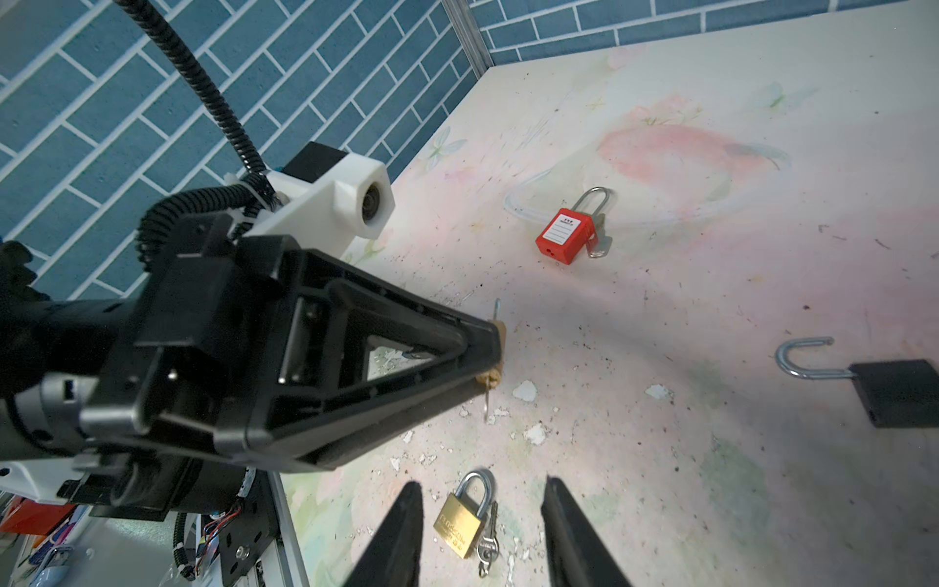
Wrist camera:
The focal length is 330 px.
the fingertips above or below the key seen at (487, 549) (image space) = above
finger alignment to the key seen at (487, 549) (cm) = right by 0.9 and down by 16.7
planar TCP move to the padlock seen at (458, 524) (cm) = left by 1.3 and down by 16.3
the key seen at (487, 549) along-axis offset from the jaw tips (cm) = 7.9
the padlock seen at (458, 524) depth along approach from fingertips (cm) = 9.3
